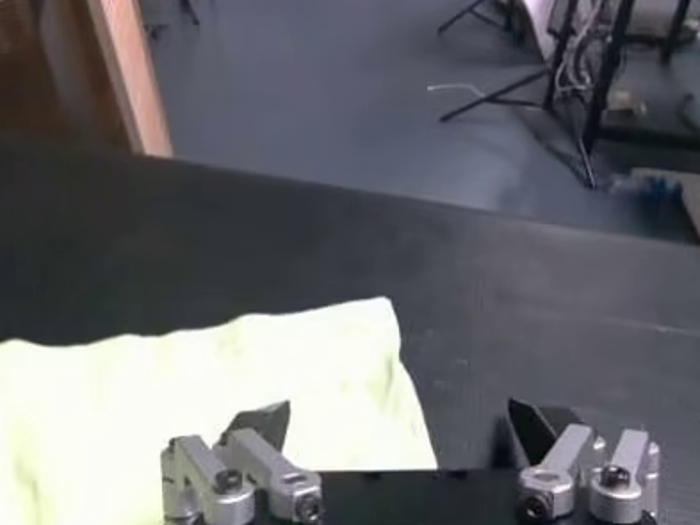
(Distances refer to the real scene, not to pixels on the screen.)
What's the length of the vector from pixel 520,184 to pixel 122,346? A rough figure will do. 1.72 metres.
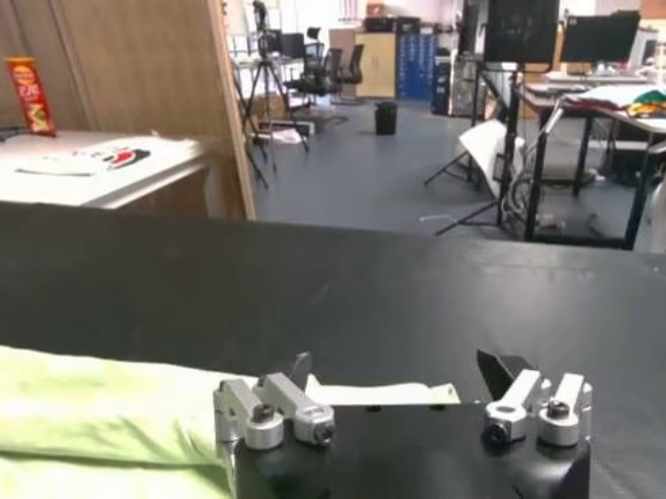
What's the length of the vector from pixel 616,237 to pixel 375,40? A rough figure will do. 5.14 metres.
